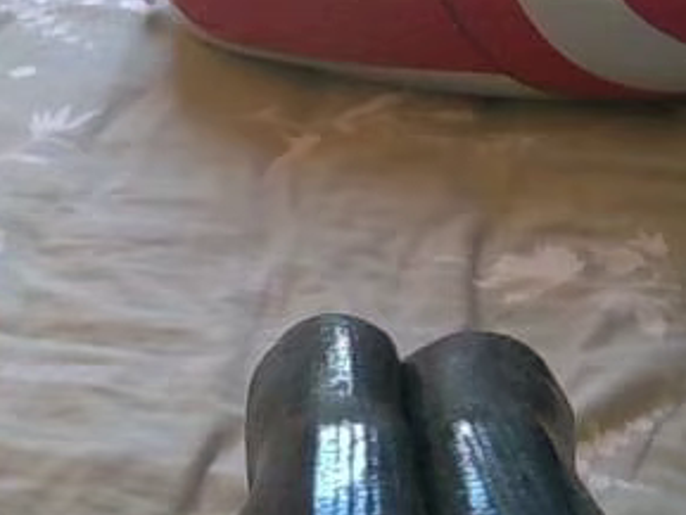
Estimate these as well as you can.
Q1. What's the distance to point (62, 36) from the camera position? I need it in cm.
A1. 83.9 cm.

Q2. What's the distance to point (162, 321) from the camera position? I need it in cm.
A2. 55.4 cm.

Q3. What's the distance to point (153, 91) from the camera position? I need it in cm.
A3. 77.0 cm.

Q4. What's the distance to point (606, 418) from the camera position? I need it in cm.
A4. 50.0 cm.

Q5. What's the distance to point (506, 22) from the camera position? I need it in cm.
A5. 67.7 cm.

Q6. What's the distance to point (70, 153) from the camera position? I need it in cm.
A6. 69.6 cm.

